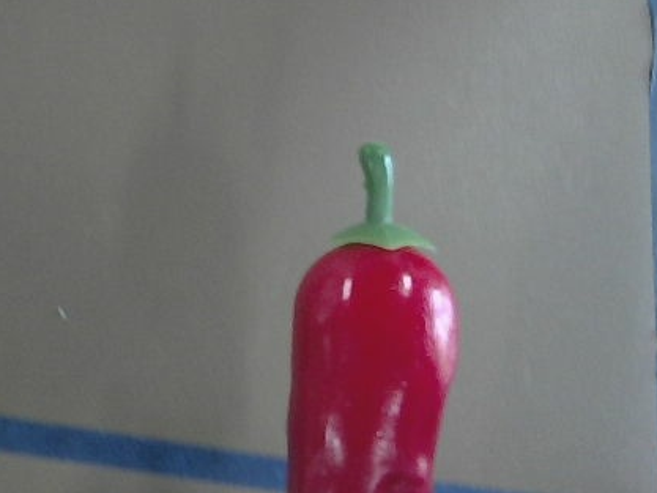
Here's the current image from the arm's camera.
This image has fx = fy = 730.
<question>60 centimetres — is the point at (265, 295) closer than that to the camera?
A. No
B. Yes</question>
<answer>B. Yes</answer>
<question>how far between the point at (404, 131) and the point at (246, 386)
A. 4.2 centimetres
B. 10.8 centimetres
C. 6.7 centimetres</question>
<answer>B. 10.8 centimetres</answer>
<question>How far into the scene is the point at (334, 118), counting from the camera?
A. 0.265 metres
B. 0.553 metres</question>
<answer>A. 0.265 metres</answer>
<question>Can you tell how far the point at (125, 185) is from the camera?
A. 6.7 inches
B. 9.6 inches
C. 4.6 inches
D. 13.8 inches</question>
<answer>B. 9.6 inches</answer>
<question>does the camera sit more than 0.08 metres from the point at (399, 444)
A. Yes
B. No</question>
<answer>A. Yes</answer>
